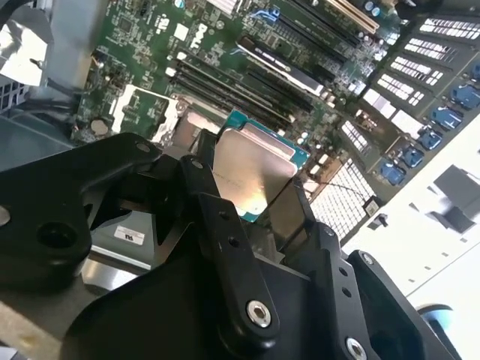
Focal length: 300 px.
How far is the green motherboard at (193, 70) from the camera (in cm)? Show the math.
Actual span ≈ 31.3 cm
Opposite edges: (91, 67), (367, 77)
Span in pixels = sqrt((367 - 91)^2 + (77 - 67)^2) = 276 px
Depth = focal length * actual span / span in pixels = 300 * 31.3 / 276 = 34.0 cm
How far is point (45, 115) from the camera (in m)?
0.378
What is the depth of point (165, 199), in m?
0.108
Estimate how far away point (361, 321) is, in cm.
7.5
